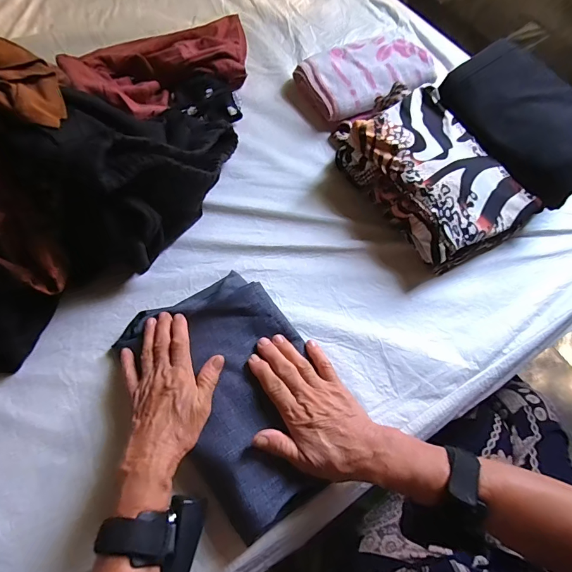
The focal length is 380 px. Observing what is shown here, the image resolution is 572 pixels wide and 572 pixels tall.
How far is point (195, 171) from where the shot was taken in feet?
1.508

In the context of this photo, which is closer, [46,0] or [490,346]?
[490,346]

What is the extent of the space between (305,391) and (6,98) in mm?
405

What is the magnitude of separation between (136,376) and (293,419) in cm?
17.8

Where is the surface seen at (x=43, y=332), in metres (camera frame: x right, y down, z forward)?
(-0.295, 0.057, 0.459)

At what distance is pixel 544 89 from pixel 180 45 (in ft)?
1.912

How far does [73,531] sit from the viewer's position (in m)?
0.375

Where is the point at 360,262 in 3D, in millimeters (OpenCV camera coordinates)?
(101, -31, 507)

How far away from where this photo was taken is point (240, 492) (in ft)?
1.167

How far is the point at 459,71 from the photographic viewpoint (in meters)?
0.545

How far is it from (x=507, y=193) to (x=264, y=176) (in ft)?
1.111

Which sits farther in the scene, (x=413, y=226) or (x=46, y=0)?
(x=46, y=0)

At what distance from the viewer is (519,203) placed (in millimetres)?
504

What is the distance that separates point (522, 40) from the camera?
177.1 cm

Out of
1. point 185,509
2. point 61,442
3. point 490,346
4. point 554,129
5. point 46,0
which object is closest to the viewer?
point 185,509

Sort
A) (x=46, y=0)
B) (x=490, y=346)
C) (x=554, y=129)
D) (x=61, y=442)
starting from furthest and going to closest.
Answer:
(x=46, y=0), (x=554, y=129), (x=490, y=346), (x=61, y=442)

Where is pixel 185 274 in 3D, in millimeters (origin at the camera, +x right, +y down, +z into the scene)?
(-133, -15, 500)

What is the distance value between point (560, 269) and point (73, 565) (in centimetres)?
68.1

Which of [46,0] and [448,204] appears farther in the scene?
[46,0]

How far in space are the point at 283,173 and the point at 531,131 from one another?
35.2 centimetres

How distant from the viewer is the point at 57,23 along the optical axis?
2.356 feet

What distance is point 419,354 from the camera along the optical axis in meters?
0.459

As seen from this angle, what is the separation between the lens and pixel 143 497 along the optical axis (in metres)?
0.318
